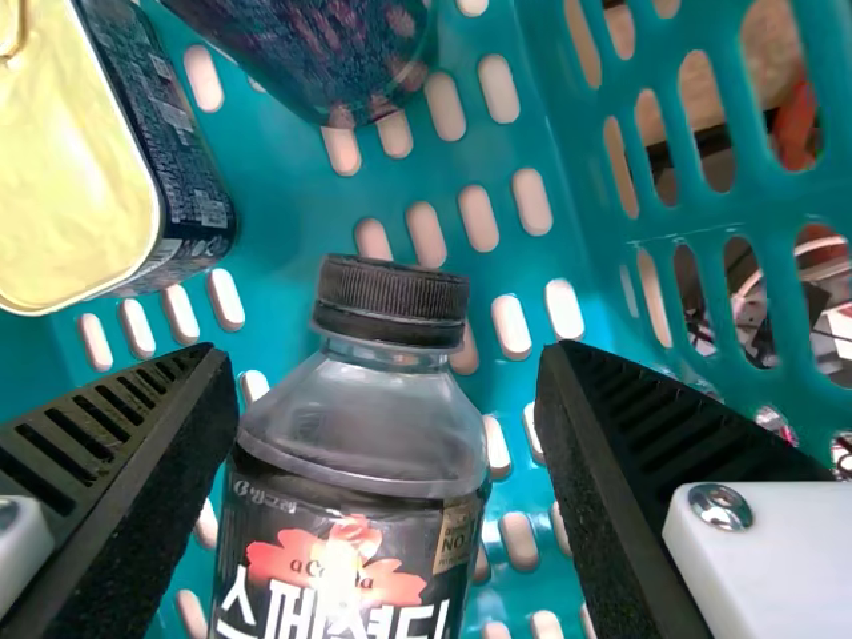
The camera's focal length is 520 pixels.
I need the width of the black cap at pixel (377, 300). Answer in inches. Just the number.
0.7
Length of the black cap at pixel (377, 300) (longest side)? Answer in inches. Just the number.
1.5
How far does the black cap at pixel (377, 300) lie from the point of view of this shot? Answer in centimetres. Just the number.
12.3
